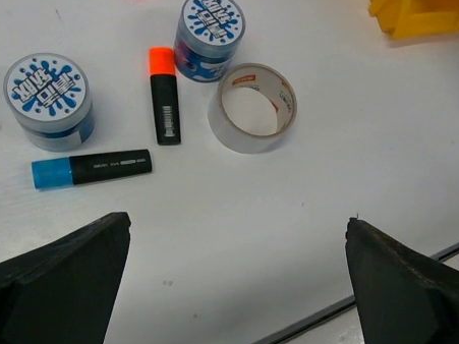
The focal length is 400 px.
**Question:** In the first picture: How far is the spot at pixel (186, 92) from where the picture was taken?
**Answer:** 437 mm.

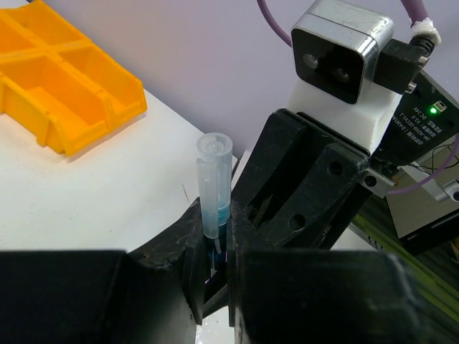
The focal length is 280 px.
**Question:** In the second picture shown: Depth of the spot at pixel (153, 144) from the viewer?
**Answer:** 638 mm.

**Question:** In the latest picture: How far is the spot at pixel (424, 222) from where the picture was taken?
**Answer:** 2836 mm.

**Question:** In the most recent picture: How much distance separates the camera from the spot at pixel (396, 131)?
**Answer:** 193 mm.

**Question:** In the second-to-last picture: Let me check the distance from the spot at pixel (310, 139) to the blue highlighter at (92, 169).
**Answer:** 239 mm.

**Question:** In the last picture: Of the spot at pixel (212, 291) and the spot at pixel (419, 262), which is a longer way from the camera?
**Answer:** The spot at pixel (419, 262).

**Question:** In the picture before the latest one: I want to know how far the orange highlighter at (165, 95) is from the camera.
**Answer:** 414 mm.

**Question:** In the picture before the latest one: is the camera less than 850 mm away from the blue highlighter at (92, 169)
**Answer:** Yes.

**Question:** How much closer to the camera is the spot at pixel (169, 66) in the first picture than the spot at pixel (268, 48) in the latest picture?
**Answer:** 221 mm.

